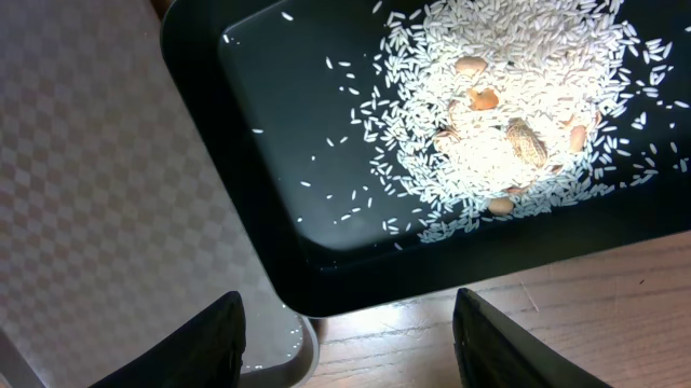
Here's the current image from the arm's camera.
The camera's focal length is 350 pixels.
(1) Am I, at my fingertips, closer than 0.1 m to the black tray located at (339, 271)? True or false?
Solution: False
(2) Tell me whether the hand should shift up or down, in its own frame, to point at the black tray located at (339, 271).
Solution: Down
